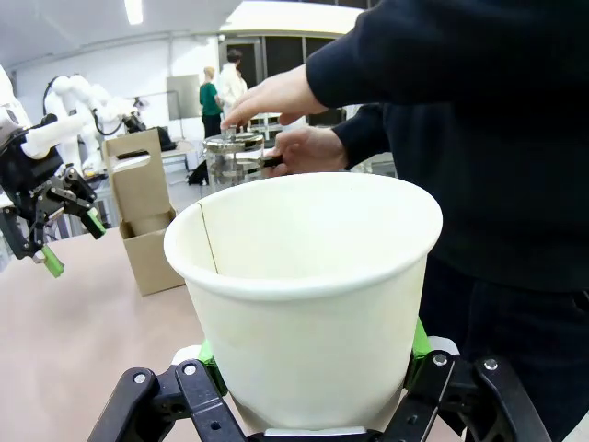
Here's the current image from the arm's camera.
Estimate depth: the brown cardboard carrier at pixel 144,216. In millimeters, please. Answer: 518 mm
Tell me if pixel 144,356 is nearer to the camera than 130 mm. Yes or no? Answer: No
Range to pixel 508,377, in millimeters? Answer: 77 mm
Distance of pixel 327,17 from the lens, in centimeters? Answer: 582.7 cm
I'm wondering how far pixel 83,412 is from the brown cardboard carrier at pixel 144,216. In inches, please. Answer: 13.4 in
